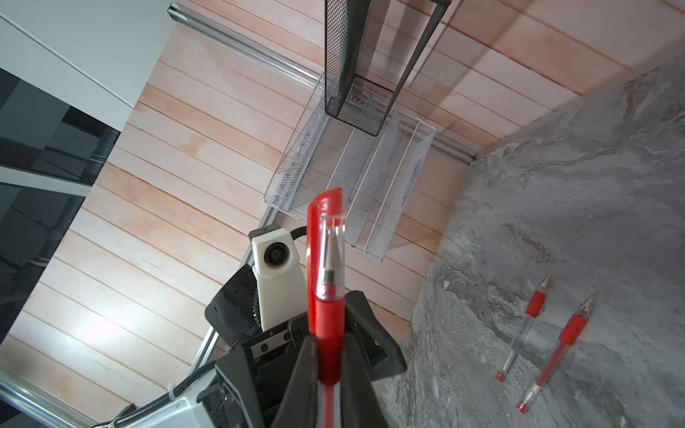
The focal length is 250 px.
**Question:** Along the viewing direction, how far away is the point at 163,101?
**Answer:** 0.703 metres

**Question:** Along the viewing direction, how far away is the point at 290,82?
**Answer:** 0.725 metres

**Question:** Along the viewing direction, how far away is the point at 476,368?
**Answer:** 0.370 metres

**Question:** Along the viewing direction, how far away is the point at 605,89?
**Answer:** 0.356 metres

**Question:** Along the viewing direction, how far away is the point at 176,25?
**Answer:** 0.724 metres

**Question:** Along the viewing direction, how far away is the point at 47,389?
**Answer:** 0.618 metres

